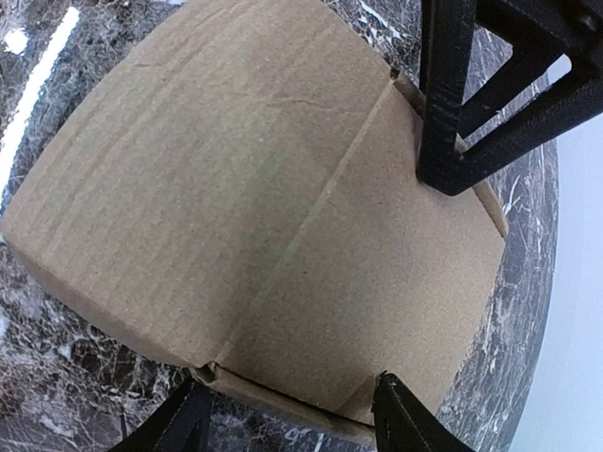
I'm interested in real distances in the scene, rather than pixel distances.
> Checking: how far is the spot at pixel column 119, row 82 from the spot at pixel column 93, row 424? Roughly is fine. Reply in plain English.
Around 0.13m.
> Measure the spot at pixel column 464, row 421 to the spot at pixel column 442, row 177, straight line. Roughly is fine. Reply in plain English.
Roughly 0.26m.
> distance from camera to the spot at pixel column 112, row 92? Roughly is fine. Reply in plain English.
Its depth is about 0.06m.
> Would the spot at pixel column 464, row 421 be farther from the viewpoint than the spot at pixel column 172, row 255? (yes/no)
Yes
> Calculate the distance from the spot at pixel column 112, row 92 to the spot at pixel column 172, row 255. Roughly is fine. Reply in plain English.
My estimate is 0.04m.
